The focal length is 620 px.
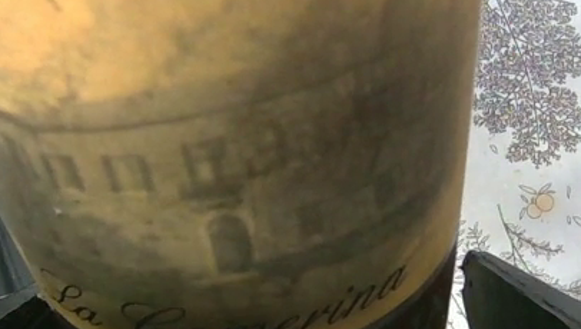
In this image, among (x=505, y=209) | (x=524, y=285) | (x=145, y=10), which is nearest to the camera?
(x=145, y=10)

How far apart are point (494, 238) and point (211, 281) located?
1.013 ft

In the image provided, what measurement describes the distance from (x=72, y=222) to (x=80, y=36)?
0.023m

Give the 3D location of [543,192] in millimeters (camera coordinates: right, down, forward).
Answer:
(143, 16, 350)

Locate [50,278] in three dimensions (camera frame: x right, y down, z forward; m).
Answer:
(-0.032, 0.015, 0.081)

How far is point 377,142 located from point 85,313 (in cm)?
4.6

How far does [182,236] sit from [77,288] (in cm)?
1.9

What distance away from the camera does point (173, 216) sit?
0.224ft

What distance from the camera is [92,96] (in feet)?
0.204

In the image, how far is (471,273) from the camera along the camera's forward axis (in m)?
0.144

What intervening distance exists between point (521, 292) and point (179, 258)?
69 millimetres

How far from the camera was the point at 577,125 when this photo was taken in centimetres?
34.9

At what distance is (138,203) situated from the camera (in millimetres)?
68

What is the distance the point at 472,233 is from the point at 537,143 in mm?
63

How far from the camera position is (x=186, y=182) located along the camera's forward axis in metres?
0.066

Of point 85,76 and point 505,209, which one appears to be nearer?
point 85,76

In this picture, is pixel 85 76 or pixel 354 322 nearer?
pixel 85 76

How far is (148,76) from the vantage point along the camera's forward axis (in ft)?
0.199

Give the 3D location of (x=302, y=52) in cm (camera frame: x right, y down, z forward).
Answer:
(0.1, -1.1, 6.1)

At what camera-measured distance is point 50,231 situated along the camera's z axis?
74 millimetres

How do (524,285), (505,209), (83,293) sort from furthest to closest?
(505,209) > (524,285) > (83,293)

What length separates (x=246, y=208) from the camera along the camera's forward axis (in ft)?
0.224
